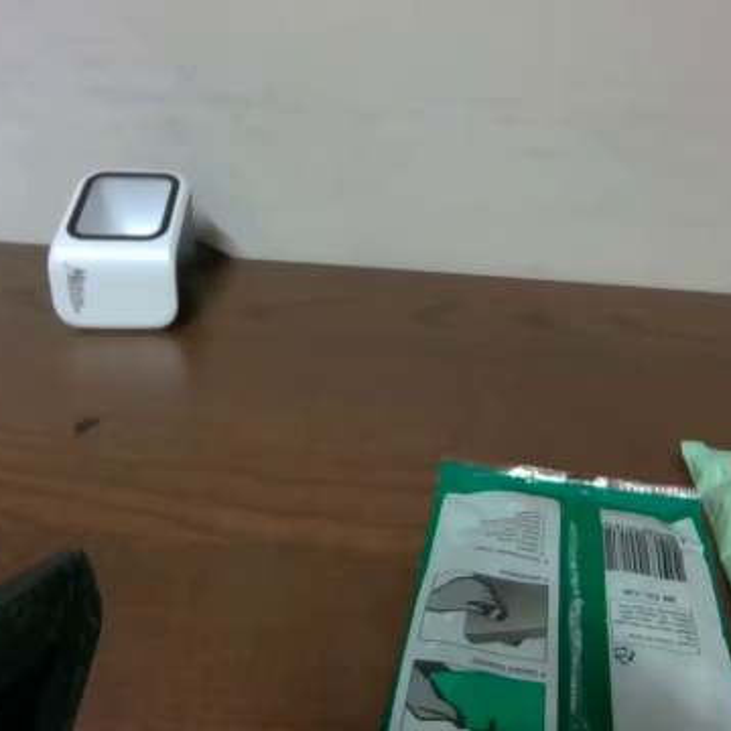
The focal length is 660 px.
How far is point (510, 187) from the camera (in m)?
0.580
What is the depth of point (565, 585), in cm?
28.8
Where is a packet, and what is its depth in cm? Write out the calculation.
Pixel: (567, 632)
Endpoints: (415, 596), (715, 596)
Size in the image = 715 - 415 = 300 px
Actual size ≈ 13.2 cm
Distance = focal length × actual size / size in the image = 660 × 13.2 / 300 = 29.0 cm
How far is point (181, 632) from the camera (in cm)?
27.7
